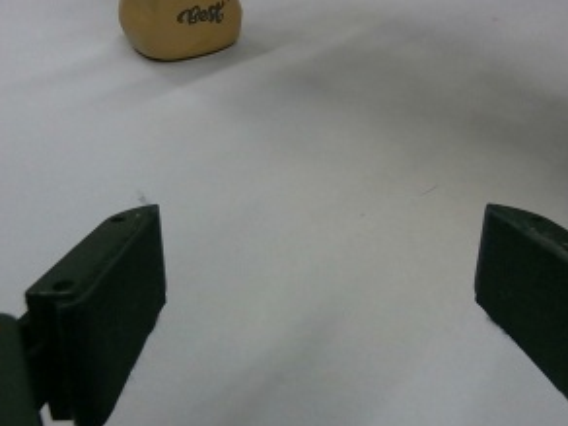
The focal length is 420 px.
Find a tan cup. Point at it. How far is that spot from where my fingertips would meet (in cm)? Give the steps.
Where the fingertips would meet: at (323, 226), depth: about 11.4 cm
Tan cup: at (179, 8), depth: about 26.3 cm
Ahead = object depth - fingertip depth = 26.3 - 11.4 = 14.9 cm
Right of the fingertips: about -7.7 cm
Down from the fingertips: about -12.7 cm
Total distance = sqrt(ahead^2 + right^2 + down^2) = sqrt(14.9^2 + (-7.7)^2 + (-12.7)^2) = 21.0 cm
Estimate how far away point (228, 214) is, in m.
0.20
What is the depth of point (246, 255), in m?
0.19
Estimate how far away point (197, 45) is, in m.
0.29
